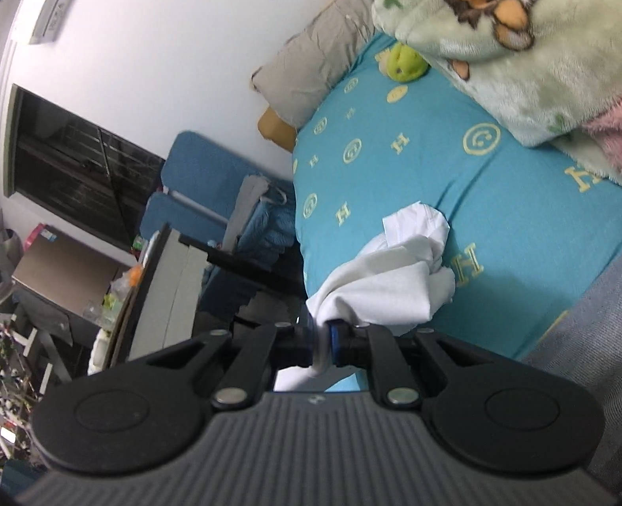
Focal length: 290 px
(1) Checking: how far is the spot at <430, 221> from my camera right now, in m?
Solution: roughly 0.395 meters
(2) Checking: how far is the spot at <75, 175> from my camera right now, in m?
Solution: roughly 1.510 meters
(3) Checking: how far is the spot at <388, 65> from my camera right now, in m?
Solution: roughly 0.661 meters
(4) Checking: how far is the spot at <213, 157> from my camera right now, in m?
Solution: roughly 1.468 meters
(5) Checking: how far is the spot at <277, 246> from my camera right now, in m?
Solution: roughly 1.392 meters
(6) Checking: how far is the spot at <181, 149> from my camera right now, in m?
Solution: roughly 1.417 meters
